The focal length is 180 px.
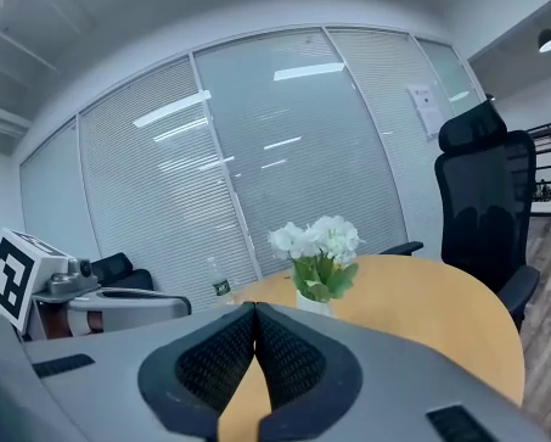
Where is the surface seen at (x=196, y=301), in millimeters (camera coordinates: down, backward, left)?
(528, -1075, 500)

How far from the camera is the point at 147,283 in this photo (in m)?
0.97

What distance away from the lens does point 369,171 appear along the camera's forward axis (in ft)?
3.81

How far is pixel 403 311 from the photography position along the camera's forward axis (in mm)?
415

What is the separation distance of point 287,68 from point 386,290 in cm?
140.8

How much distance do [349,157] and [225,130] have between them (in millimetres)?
820

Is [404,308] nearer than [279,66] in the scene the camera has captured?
Yes

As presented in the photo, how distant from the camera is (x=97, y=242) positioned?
0.97 meters

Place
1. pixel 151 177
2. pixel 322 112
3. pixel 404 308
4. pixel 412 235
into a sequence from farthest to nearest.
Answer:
1. pixel 412 235
2. pixel 322 112
3. pixel 151 177
4. pixel 404 308

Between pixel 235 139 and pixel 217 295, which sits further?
pixel 235 139

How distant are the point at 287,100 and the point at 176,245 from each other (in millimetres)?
1182

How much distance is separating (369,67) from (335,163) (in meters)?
0.92

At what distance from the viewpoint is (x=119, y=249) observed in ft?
3.27

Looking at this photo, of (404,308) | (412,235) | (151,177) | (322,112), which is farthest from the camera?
(412,235)

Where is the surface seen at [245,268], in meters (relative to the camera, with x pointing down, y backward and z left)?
(0.292, -1.099, 0.182)

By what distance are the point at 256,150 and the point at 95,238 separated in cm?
130.6

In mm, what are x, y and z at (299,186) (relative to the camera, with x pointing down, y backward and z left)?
(-208, -1116, -151)

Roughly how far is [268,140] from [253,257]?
28.61 inches

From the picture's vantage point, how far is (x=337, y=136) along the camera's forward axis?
3.691ft

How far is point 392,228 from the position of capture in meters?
1.21

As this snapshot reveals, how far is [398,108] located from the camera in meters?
1.16

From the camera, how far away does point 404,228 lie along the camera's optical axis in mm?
1217

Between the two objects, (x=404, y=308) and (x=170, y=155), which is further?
(x=170, y=155)
